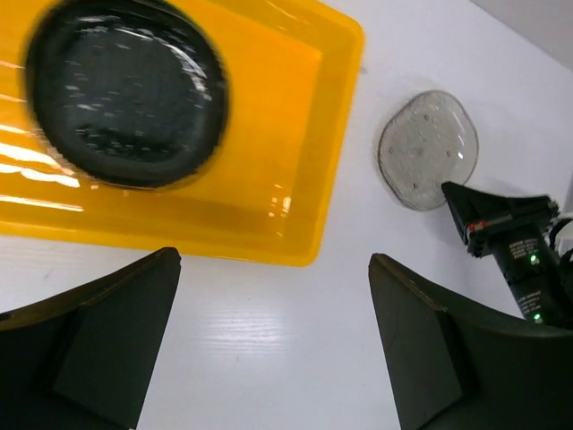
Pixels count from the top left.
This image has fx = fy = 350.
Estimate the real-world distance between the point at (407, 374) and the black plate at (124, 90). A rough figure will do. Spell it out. twenty-eight centimetres
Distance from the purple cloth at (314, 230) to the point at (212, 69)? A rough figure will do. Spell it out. not in this picture
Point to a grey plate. (428, 148)
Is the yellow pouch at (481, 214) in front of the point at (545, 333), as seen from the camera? yellow pouch not visible
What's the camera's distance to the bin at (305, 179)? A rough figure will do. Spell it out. thirty-eight centimetres
